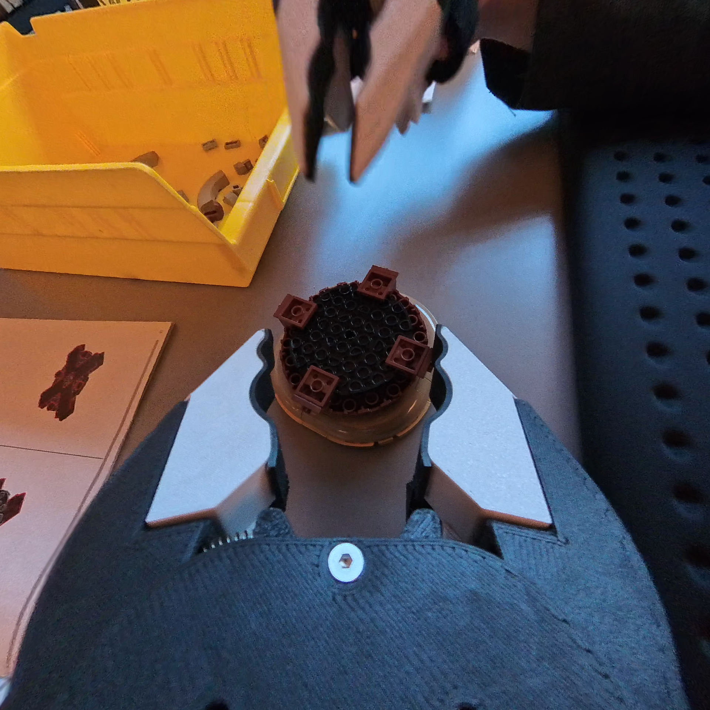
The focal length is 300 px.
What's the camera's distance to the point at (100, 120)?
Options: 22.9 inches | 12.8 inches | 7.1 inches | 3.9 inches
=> 12.8 inches
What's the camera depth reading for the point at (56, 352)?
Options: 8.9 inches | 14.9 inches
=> 8.9 inches
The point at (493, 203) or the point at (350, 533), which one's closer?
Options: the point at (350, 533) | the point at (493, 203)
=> the point at (350, 533)
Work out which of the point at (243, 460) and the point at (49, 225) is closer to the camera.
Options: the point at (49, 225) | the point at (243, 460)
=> the point at (243, 460)
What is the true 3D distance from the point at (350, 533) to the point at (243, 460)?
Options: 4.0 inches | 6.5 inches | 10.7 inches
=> 4.0 inches
